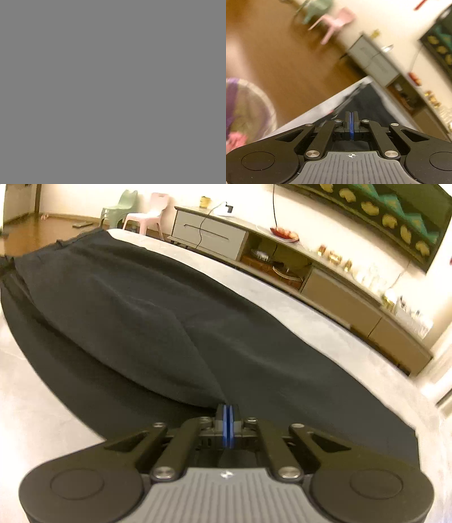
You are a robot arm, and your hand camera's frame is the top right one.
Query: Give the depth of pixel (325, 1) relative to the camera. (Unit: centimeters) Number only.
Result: 187.7
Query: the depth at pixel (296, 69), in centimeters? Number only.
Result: 109.5
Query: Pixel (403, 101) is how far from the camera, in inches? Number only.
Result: 58.1
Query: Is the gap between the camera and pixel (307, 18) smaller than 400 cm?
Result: yes
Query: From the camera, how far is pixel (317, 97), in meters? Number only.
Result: 1.044
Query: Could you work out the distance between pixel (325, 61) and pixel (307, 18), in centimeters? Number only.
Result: 93.9
